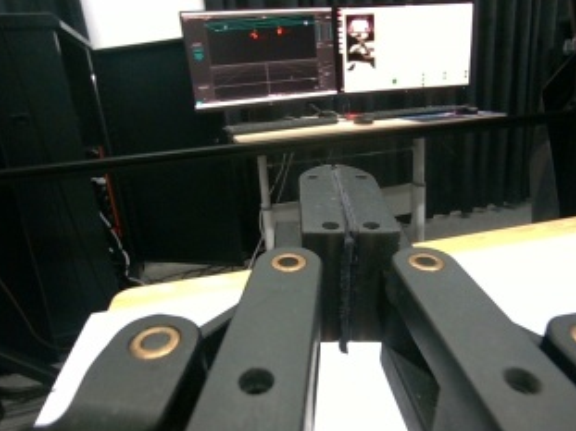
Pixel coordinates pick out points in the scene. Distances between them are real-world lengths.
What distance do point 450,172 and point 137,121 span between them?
196.9 cm

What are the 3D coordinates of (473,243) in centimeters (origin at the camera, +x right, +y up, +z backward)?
(26.7, -4.0, -56.7)

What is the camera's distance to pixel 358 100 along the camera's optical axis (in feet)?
6.636

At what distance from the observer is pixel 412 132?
4.087ft

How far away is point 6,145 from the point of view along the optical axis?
133.5 cm

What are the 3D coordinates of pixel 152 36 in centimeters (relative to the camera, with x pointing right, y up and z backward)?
(-69.5, 92.7, -210.2)

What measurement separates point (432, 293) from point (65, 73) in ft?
5.068

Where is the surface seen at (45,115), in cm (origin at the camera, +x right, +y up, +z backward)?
(-79.5, 32.8, -134.7)

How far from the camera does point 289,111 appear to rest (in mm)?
1871

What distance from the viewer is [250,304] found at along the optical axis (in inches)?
2.61

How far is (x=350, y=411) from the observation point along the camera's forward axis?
0.282m

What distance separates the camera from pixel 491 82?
2404 mm

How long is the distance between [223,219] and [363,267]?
1985mm

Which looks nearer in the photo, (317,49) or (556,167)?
(556,167)

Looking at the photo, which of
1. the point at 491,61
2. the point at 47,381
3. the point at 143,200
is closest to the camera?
the point at 47,381

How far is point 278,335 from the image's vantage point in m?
0.059

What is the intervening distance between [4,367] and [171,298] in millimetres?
1119

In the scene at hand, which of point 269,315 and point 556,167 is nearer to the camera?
point 269,315

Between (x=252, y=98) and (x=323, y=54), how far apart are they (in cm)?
36.7

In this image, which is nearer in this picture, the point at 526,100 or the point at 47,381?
the point at 47,381

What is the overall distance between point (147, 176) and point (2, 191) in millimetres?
837

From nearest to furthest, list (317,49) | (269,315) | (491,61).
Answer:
1. (269,315)
2. (317,49)
3. (491,61)

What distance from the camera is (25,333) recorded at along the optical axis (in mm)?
1348
